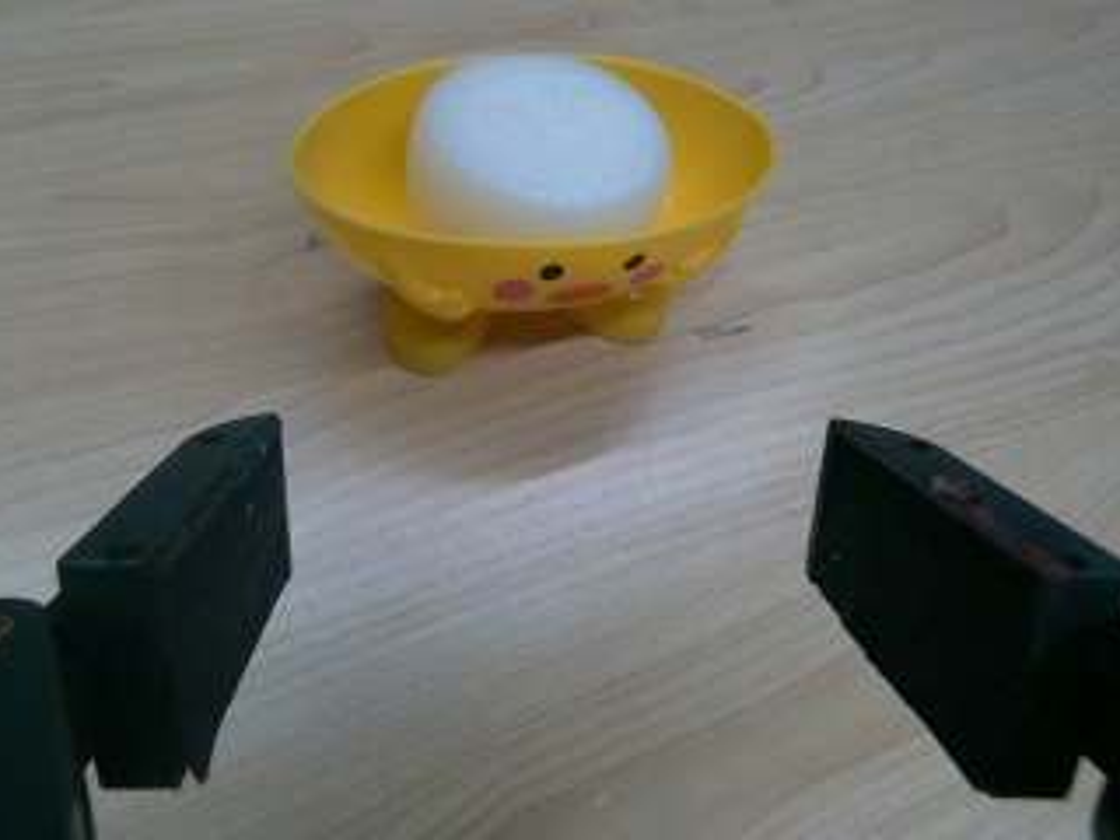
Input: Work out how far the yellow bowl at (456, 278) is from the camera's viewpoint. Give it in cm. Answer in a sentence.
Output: The distance between the lens and the yellow bowl at (456, 278) is 17.7 cm.
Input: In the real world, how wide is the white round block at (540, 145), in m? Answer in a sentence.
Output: A gripper closing on the white round block at (540, 145) needs an opening of about 0.063 m.
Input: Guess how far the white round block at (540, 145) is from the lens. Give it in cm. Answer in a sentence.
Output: The camera sees the white round block at (540, 145) at a depth of 17.7 cm.
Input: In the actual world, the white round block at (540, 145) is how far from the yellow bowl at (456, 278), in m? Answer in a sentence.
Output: A straight line from the white round block at (540, 145) to the yellow bowl at (456, 278) would be 0.037 m long.
